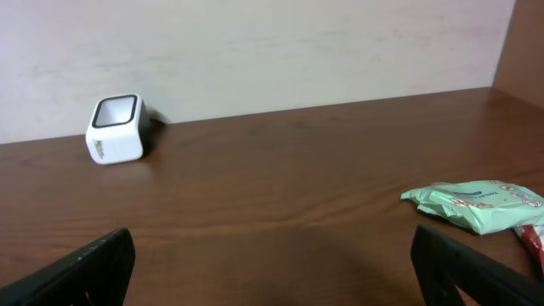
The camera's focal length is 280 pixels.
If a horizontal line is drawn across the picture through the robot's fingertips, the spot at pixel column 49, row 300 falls below it.
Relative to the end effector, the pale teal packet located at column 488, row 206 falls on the right.
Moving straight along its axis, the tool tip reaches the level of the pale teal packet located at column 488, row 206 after 0.16 metres.
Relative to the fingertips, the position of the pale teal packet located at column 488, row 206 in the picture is higher.
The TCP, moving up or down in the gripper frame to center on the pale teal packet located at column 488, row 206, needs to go 0.10 metres down.
